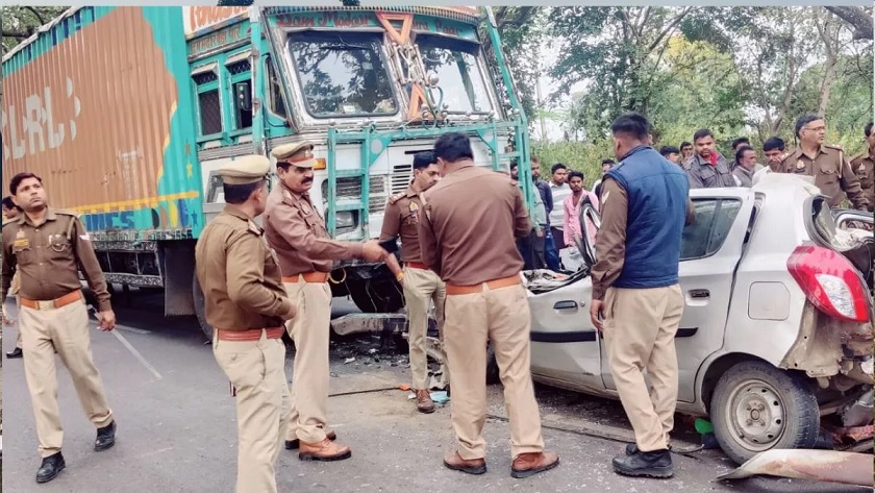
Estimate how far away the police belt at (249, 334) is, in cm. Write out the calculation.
Endpoints: (215, 336), (283, 332)
Actual size ~ 25.2 cm
Size in the image = sqrt((283 - 215)**2 + (336 - 332)**2) = 68 px
Focal length ~ 750 px
Distance from the camera = focal length * actual size / size in the image = 750 * 25.2 / 68 = 277.9 cm
